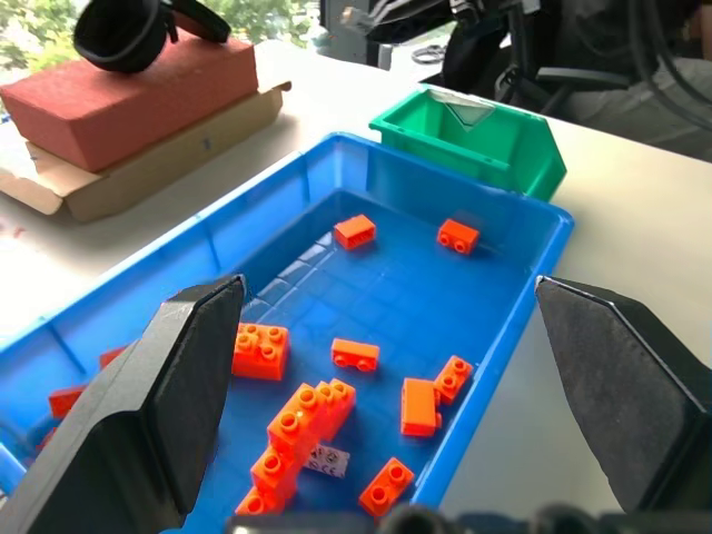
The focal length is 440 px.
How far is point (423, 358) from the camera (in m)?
0.296
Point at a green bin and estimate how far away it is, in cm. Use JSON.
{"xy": [501, 145], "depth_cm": 44.9}
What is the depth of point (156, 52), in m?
0.398
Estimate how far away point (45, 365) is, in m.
0.246
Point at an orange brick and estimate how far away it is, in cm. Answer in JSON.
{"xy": [389, 484], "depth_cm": 23.0}
